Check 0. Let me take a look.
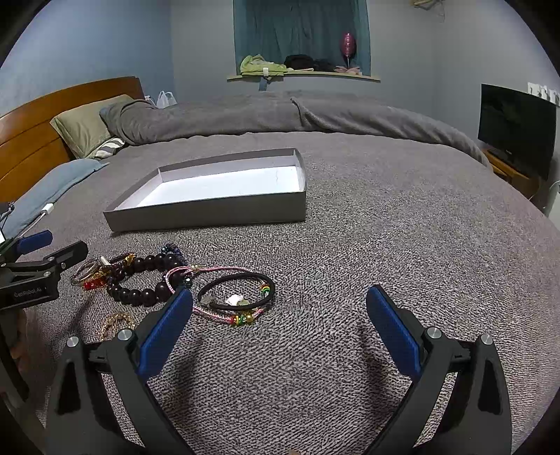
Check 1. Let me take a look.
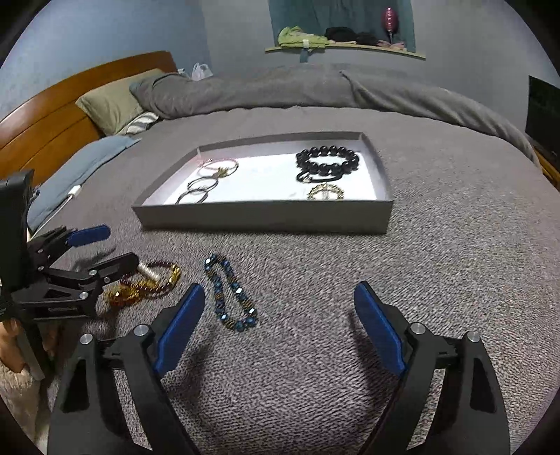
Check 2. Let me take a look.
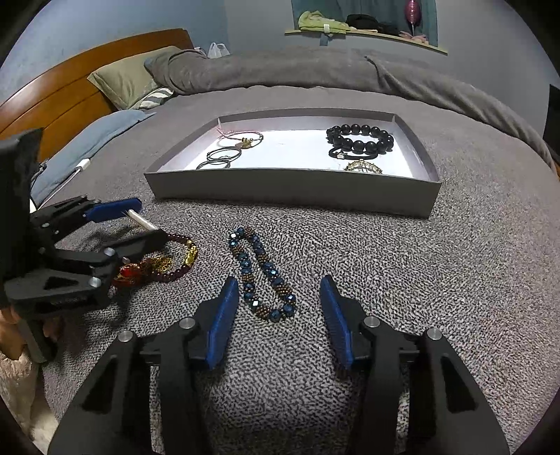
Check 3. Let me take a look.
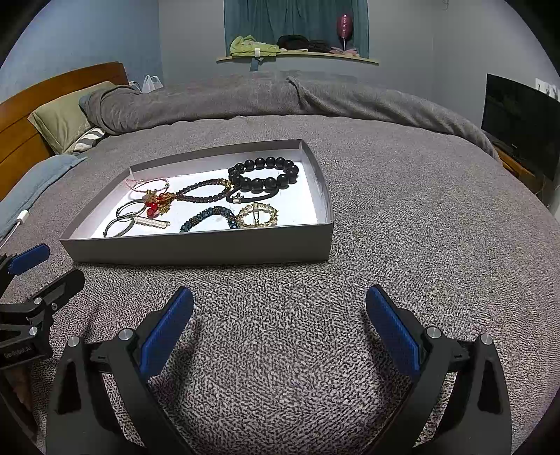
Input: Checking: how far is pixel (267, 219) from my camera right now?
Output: 20.0cm
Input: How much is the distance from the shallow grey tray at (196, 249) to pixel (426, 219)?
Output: 21.9cm
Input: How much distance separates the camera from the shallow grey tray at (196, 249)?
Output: 15.0cm
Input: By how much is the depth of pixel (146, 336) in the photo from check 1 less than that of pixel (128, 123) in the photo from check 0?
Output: 78.3cm
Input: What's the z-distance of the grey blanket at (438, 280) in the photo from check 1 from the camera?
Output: 12.8cm
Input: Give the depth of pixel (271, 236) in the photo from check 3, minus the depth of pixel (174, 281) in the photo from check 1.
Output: -2.6cm
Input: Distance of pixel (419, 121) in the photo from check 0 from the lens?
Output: 58.5cm
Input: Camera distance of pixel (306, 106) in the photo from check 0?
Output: 67.1cm
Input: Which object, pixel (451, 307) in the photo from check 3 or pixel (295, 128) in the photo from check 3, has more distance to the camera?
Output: Pixel (295, 128) in the photo from check 3
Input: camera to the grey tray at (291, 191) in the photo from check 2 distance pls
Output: 17.1cm
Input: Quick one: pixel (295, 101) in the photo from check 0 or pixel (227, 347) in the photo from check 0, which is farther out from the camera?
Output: Pixel (295, 101) in the photo from check 0
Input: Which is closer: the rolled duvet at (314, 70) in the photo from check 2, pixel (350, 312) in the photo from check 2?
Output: Pixel (350, 312) in the photo from check 2
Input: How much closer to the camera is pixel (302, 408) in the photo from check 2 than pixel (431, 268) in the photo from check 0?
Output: 8.3cm
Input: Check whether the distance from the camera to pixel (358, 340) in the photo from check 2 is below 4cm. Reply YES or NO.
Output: NO
